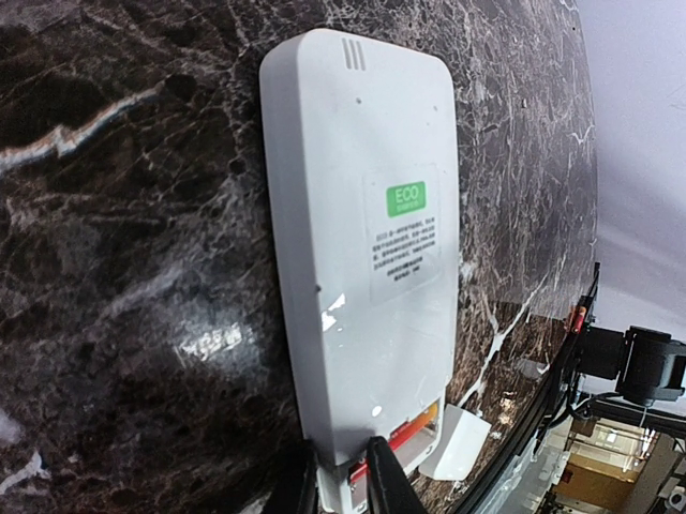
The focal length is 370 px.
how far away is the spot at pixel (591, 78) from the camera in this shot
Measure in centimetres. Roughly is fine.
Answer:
approximately 44 centimeters
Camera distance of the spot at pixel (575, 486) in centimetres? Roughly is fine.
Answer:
approximately 361 centimeters
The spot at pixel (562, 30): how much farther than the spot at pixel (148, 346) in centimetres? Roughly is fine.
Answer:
approximately 21 centimeters
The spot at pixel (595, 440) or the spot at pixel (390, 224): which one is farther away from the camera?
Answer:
the spot at pixel (595, 440)
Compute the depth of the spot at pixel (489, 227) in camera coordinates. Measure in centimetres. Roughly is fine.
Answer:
approximately 16 centimeters
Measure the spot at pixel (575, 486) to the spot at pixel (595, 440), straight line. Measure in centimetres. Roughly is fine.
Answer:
approximately 98 centimeters
